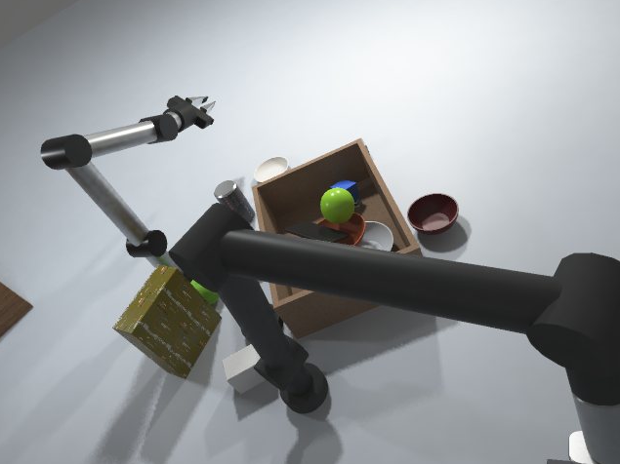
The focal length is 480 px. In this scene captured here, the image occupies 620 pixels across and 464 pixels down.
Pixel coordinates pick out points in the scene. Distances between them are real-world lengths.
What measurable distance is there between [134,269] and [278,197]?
48.3 cm

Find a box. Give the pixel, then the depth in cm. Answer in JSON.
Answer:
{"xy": [169, 321], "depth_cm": 98.2}

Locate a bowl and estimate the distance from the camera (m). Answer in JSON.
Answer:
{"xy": [270, 169], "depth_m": 1.438}

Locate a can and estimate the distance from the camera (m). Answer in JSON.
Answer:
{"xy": [234, 199], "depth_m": 1.244}

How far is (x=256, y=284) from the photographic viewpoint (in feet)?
1.935

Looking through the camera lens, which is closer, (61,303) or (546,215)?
(546,215)

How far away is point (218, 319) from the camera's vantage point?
3.627 feet

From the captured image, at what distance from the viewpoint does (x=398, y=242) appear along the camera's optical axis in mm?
1067

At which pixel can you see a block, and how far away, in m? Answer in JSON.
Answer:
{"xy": [242, 369], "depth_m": 0.923}

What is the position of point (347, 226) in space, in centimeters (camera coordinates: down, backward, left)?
(-1.2, -109.0, -8.5)

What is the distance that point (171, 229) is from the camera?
1428 mm

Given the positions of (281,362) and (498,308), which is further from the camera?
(281,362)

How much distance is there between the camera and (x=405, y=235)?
3.019ft

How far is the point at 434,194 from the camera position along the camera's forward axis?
3.510 ft

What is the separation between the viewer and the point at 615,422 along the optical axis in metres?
0.386

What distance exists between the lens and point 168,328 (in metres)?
0.982

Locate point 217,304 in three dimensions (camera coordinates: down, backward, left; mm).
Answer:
(175, -1151, 223)

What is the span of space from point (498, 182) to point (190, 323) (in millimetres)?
752

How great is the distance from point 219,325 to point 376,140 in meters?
0.664

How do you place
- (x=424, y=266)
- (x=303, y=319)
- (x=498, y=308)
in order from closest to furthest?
(x=498, y=308) < (x=424, y=266) < (x=303, y=319)

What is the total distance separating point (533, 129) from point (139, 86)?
1882 mm
